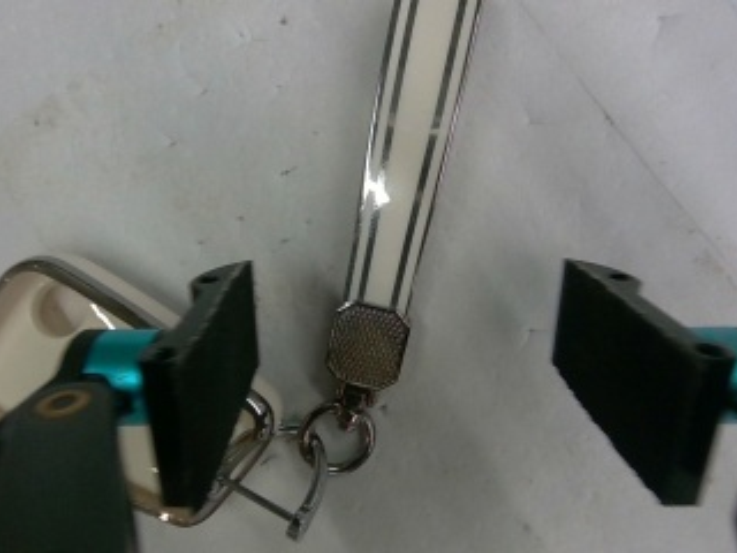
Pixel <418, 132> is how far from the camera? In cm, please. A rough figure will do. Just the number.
10

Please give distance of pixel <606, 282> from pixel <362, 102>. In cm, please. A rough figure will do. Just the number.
7

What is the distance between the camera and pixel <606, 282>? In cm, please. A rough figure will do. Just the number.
8

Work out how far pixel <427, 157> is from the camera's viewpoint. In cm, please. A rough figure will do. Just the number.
10

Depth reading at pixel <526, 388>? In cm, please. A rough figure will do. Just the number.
11

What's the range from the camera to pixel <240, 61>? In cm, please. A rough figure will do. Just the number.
12

